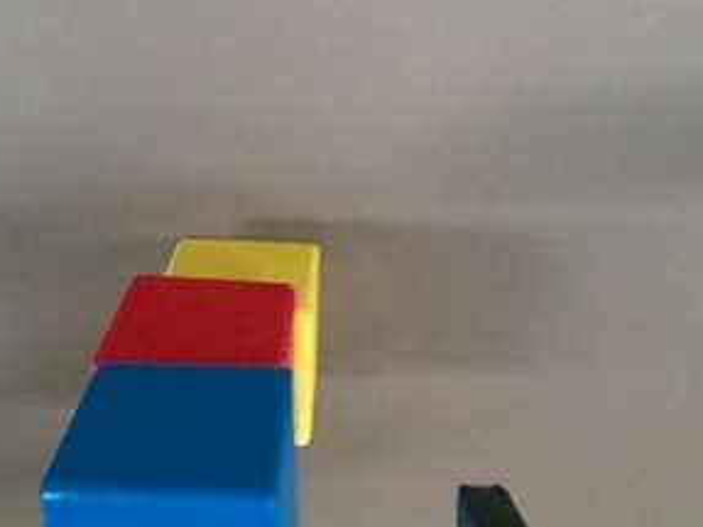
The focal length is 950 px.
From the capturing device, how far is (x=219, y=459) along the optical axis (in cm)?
20.5

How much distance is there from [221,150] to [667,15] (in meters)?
0.147

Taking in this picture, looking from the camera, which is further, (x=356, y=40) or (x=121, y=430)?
(x=356, y=40)

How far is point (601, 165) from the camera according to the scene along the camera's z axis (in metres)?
0.318

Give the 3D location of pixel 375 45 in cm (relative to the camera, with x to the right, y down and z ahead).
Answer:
(0.8, -7.0, 30.1)

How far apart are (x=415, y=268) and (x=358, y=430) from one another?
7.1 centimetres

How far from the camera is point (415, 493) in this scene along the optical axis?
1.250ft

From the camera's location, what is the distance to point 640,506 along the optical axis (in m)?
0.380

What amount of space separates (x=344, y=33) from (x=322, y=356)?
12.1 cm

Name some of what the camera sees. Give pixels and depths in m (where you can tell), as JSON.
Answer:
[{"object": "blue block", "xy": [177, 523], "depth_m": 0.196}, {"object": "red block", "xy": [199, 322], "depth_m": 0.259}, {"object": "yellow block", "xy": [255, 270]}]

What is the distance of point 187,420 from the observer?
217mm

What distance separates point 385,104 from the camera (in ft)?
1.015

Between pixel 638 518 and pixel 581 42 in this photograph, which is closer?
pixel 581 42

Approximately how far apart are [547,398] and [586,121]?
0.346 feet

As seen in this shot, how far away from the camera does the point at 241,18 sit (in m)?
0.296

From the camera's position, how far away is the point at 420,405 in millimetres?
362

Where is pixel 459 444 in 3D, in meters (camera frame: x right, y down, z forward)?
(0.039, 0.067, 0.370)

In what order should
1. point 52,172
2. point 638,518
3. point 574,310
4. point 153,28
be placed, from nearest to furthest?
point 153,28, point 52,172, point 574,310, point 638,518
